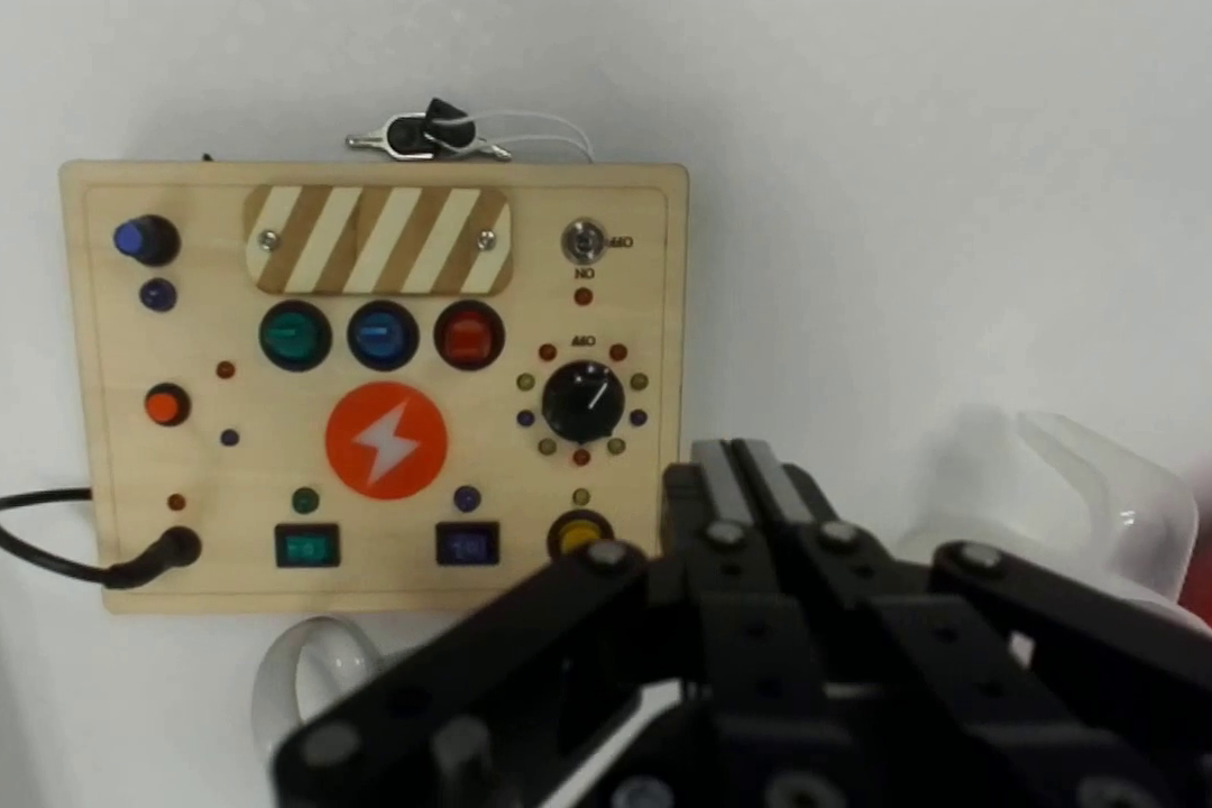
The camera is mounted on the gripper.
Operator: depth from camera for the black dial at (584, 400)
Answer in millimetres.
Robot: Approximately 259 mm.
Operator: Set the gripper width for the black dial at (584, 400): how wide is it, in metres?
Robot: Approximately 0.026 m.
